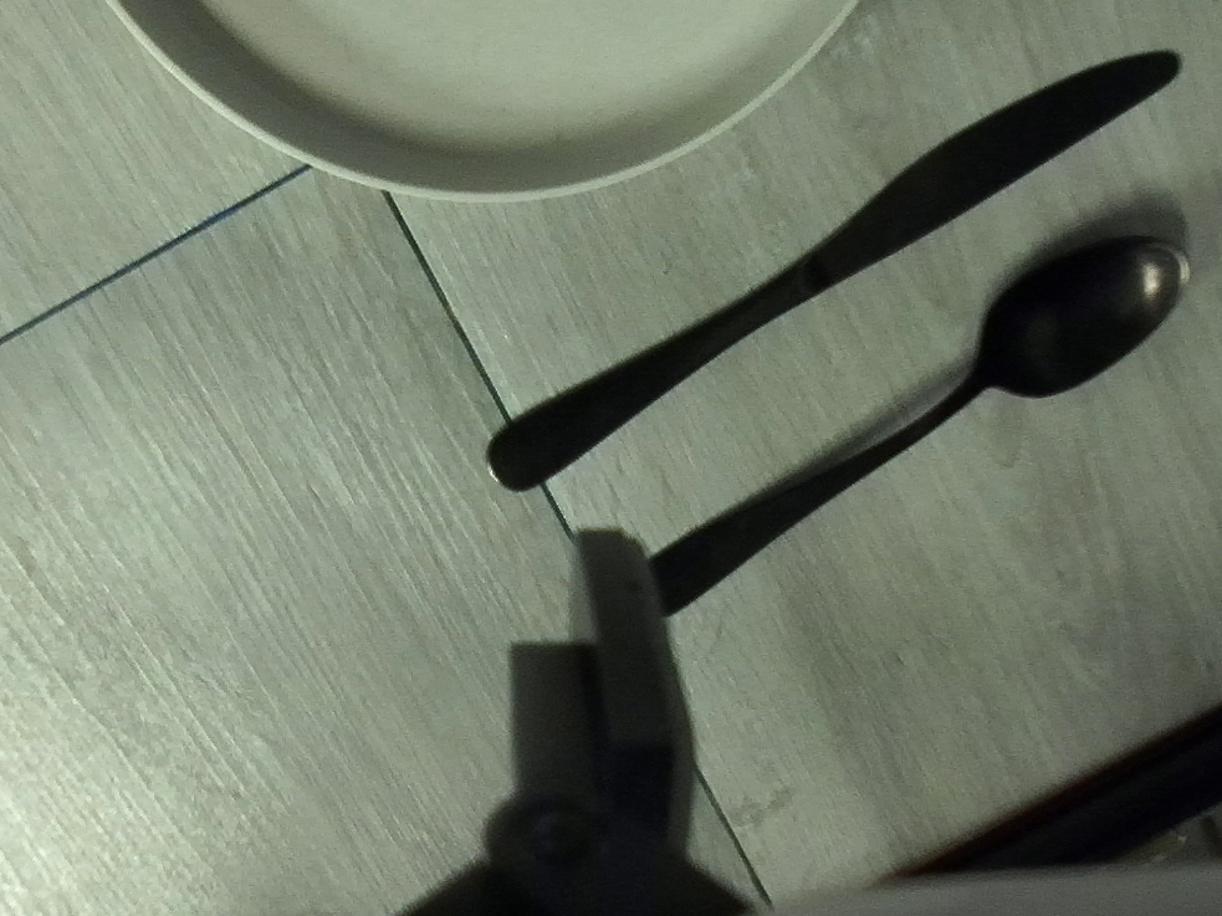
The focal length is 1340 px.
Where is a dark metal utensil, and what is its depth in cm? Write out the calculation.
Pixel: (1037, 127)
Opposite edges: (492, 472), (1152, 52)
Span in pixels = sqrt((1152 - 492)**2 + (472 - 52)**2) = 782 px
True span ~ 23.6 cm
Depth = focal length * true span / span in pixels = 1340 * 23.6 / 782 = 40.4 cm
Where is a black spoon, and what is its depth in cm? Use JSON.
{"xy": [1087, 303], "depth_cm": 40.2}
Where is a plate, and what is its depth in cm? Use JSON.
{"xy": [482, 52], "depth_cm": 38.3}
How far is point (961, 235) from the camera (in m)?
0.414
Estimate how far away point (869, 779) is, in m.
0.465
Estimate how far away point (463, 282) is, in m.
0.404
